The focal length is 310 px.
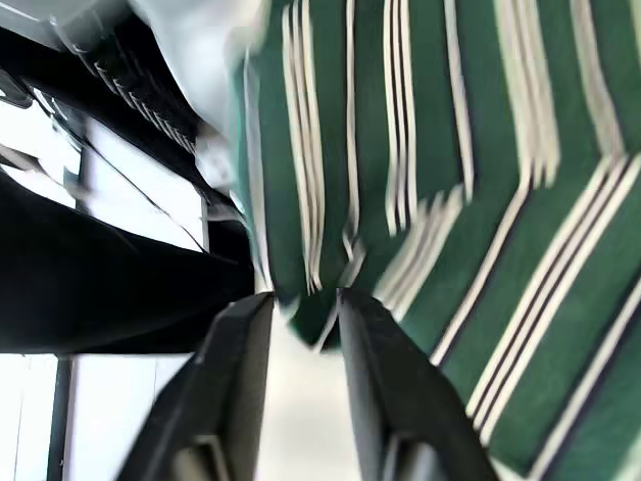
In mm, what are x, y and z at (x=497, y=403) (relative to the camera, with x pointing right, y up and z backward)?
(79, -73, -134)

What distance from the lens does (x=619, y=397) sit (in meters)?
0.119

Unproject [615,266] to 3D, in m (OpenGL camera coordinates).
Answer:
(0.129, -0.011, -0.135)

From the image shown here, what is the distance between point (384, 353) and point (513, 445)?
118mm

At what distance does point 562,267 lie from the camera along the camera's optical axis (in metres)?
0.146

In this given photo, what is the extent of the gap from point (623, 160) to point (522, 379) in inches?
4.38

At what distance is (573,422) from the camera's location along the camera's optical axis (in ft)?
0.409

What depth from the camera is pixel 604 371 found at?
0.125 m

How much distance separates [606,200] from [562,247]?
1.08 inches

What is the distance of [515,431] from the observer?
131mm

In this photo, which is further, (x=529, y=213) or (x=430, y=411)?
(x=529, y=213)

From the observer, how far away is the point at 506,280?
0.147 meters

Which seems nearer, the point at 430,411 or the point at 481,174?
the point at 430,411

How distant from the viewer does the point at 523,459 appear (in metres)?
0.128

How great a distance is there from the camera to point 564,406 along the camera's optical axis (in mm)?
127

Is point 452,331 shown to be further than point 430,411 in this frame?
Yes

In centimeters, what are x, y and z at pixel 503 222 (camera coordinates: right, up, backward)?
(8.9, 0.9, -15.2)

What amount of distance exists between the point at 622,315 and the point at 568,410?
0.046m

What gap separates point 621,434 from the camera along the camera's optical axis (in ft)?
0.381

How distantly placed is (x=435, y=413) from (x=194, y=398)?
0.044 m
